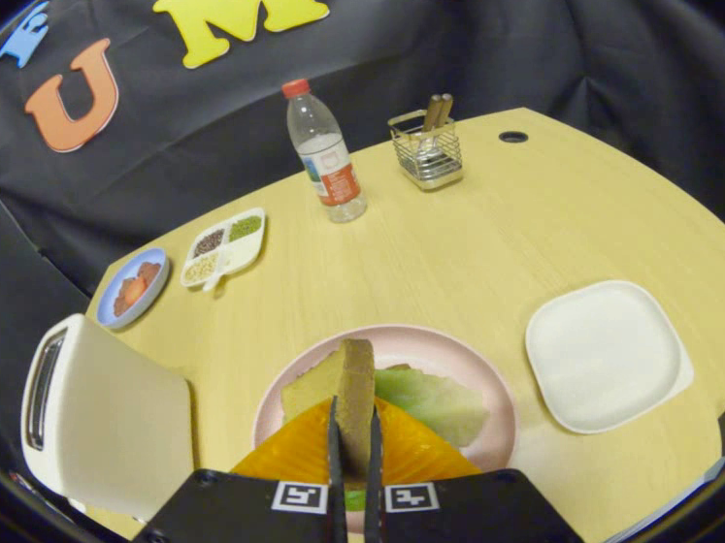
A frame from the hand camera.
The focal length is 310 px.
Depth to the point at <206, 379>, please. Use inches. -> 12 in
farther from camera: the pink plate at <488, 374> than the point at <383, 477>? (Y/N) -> Y
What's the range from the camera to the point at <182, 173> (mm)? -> 670 mm
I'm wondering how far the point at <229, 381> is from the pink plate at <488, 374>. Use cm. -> 26 cm
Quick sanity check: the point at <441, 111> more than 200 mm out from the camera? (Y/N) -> Y
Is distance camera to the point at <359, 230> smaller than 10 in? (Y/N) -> N
